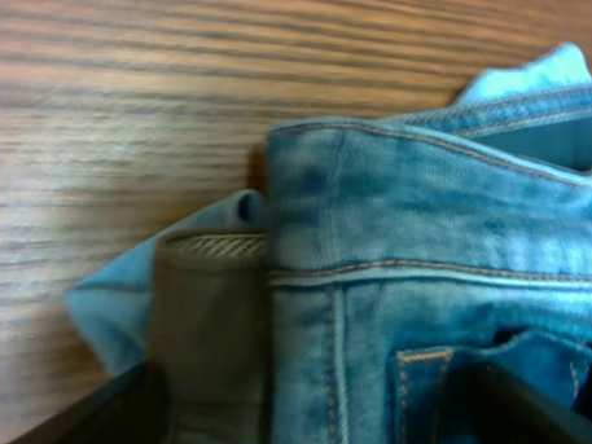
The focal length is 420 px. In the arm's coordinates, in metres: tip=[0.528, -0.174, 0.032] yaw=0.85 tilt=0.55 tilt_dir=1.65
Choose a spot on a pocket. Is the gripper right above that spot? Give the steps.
Pocket: pixel (547, 360)
Spot straight below the gripper: (316, 385)
Gap right in the picture ≈ 0.055 m
Gap up in the picture ≈ 0.003 m
Picture right, in the arm's axes = (cos(yaw), sin(yaw)) = (cos(0.85), sin(0.85)) = (0.660, 0.751)
Picture up, in the arm's axes = (-sin(yaw), cos(yaw)) = (-0.751, 0.660)
Move = gap right × picture right + gap up × picture up = 0.055 × (0.660, 0.751) + 0.003 × (-0.751, 0.660) = (0.034, 0.043) m
Goal = tip + move = (0.528, -0.174) + (0.034, 0.043) = (0.562, -0.131) m
Distance to move = √(0.034² + 0.043²) = 0.055 m
Lined up (within 0.02 m)? 0.055 ≥ 0.02, so no
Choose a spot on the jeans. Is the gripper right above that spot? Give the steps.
Jeans: pixel (504, 231)
Spot straight below the gripper: (316, 385)
Gap right in the picture ≈ 0.045 m
Gap up in the picture ≈ 0.035 m
Picture right, in the arm's axes = (cos(yaw), sin(yaw)) = (cos(0.85), sin(0.85)) = (0.660, 0.751)
Picture up, in the arm's axes = (-sin(yaw), cos(yaw)) = (-0.751, 0.660)
Move = gap right × picture right + gap up × picture up = 0.045 × (0.660, 0.751) + 0.035 × (-0.751, 0.660) = (0.003, 0.057) m
Goal = tip + move = (0.528, -0.174) + (0.003, 0.057) = (0.531, -0.117) m
Distance to move = √(0.003² + 0.057²) = 0.057 m
Lined up (within 0.02 m)? 0.057 ≥ 0.02, so no
